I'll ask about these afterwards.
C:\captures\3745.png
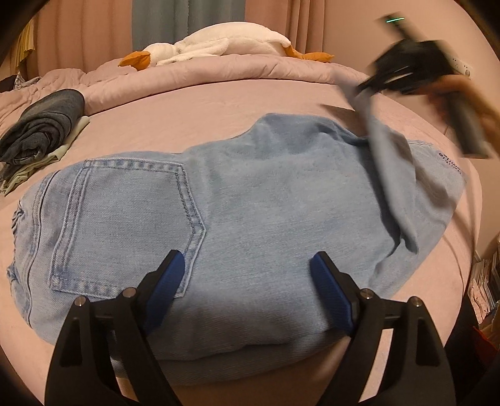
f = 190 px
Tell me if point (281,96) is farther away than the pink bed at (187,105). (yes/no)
yes

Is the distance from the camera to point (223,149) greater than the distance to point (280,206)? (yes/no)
yes

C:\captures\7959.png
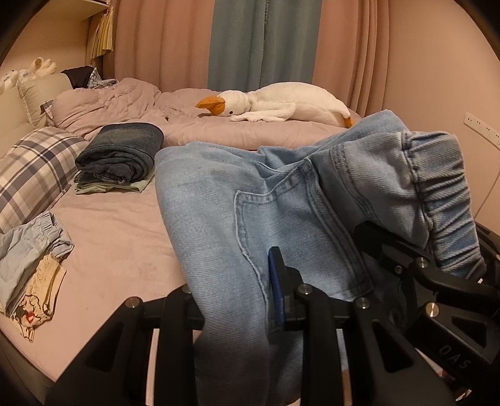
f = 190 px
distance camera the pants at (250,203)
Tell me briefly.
Estimated at 0.135 m.

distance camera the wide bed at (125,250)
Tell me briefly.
Somewhere near 0.269 m.

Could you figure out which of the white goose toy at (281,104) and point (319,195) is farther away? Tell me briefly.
It would be the white goose toy at (281,104).

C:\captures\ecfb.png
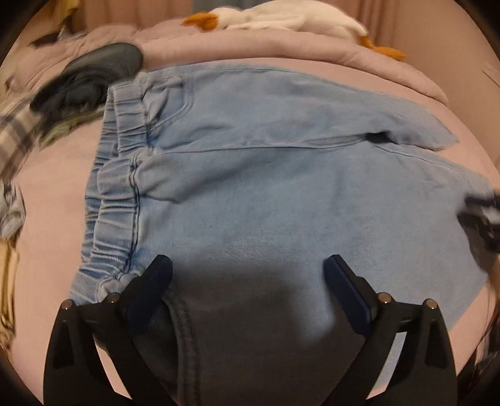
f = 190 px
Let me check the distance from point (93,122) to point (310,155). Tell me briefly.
~0.329 m

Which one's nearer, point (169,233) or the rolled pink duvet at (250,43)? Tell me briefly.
Point (169,233), I think.

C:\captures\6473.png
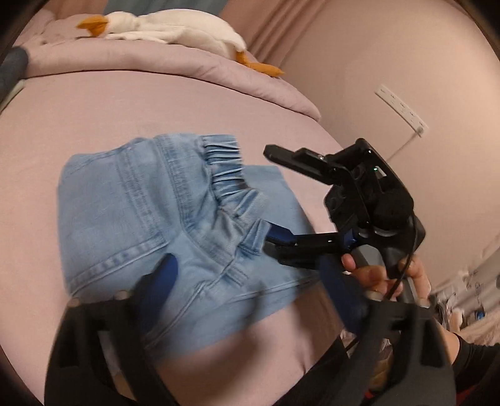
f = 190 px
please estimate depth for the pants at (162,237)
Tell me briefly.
0.154 m, roughly.

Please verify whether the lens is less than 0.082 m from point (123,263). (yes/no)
no

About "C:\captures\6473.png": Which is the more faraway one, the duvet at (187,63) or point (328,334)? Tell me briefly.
the duvet at (187,63)

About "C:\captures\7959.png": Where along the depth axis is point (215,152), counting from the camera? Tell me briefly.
Close to 0.148 m.

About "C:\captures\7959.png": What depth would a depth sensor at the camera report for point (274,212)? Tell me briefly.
It's roughly 0.139 m from the lens.

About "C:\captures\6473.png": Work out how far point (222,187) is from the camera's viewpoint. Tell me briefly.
It's roughly 0.201 m from the lens.

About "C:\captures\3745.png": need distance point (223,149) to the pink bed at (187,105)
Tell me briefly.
Around 0.217 m, point to point.

